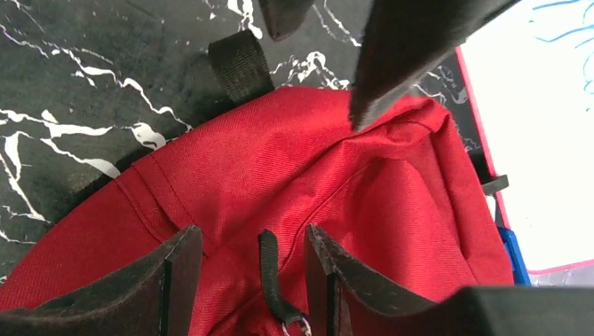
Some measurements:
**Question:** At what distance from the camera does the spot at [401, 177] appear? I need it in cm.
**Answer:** 24.2 centimeters

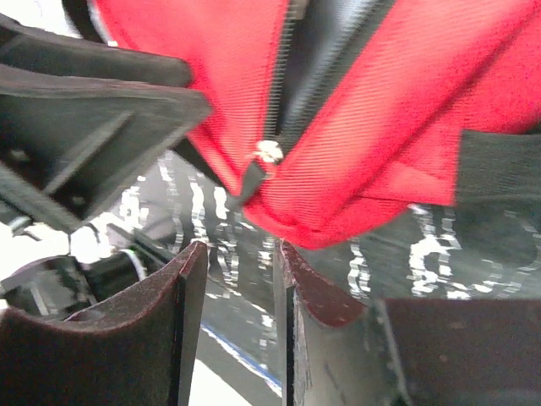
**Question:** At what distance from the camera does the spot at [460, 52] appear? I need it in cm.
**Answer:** 10.2 centimeters

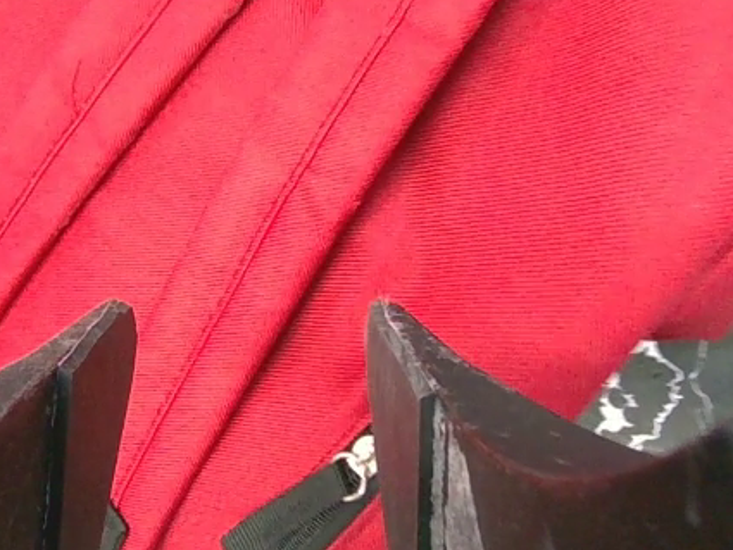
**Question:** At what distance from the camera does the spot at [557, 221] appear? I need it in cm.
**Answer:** 19.8 centimeters

